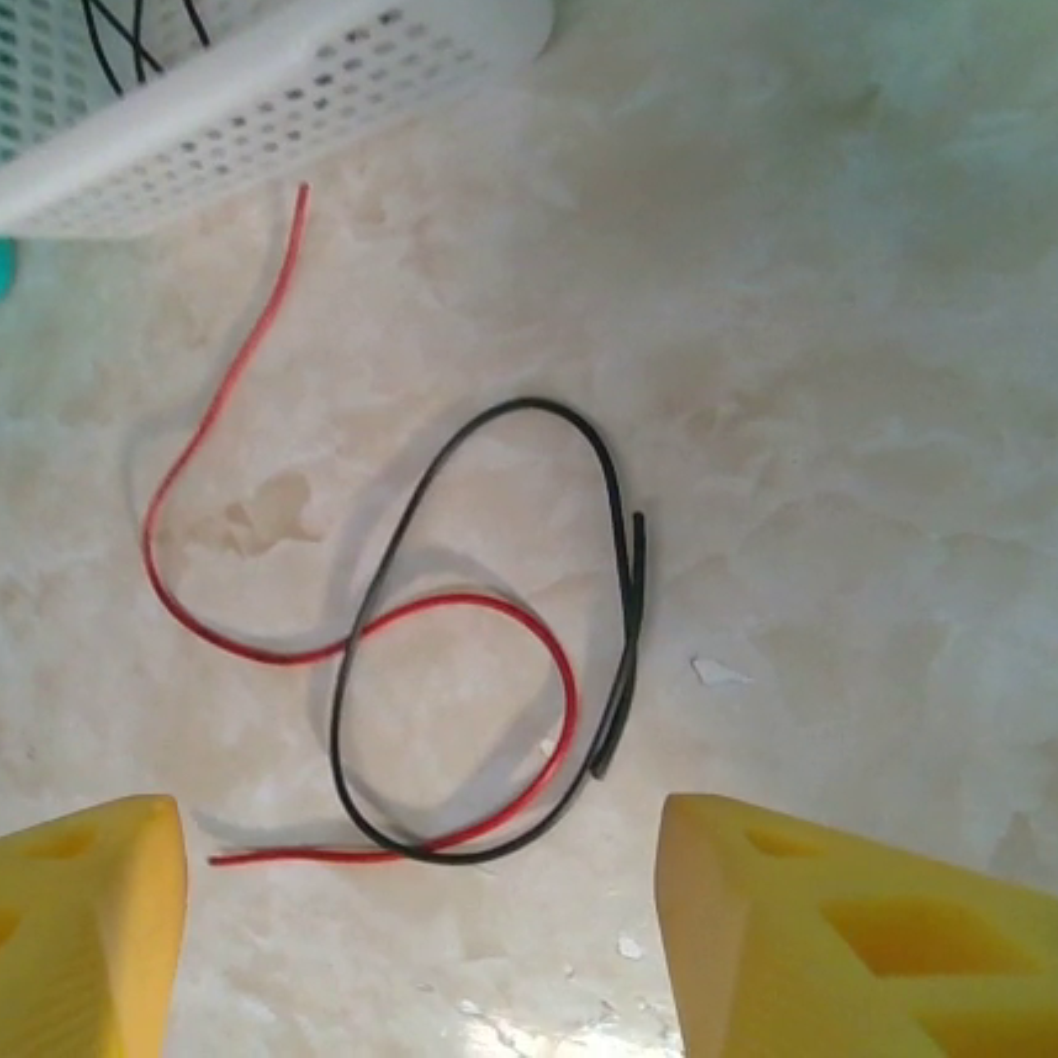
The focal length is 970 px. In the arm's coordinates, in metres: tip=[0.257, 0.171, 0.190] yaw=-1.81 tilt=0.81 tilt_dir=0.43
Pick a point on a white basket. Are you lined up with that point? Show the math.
White basket: at (245, 48)
Spot straight below the gripper: (806, 706)
Error right in the image ≈ -0.093 m
Error up in the image ≈ 0.154 m
Image right, in the arm's axes = (cos(yaw), sin(yaw)) = (cos(-1.81), sin(-1.81)) = (-0.237, -0.972)
Image up, in the arm's axes = (-sin(yaw), cos(yaw)) = (0.972, -0.237)
Move = error right · image right + error up · image up = -0.093 · (-0.237, -0.972) + 0.154 · (0.972, -0.237) = (0.172, 0.054) m
Goal = tip + move = (0.257, 0.171) + (0.172, 0.054) = (0.429, 0.225) m
Length of the move = √(0.172² + 0.054²) = 0.180 m
Lined up (within 0.02 m)? 0.180 ≥ 0.02, so no
